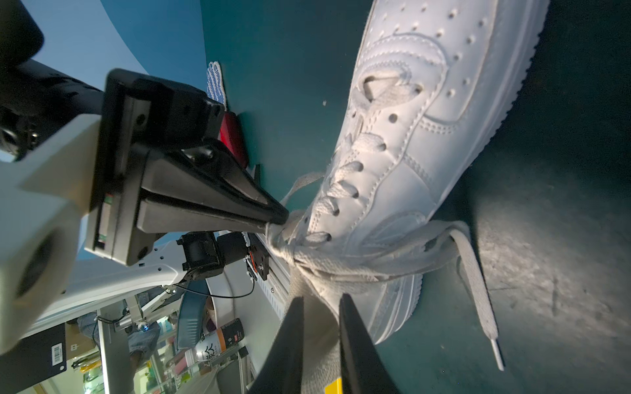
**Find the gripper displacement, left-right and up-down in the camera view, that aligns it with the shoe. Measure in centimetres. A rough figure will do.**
Move 5 cm right and 9 cm up.

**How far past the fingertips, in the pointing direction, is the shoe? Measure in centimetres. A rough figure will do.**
Roughly 4 cm.

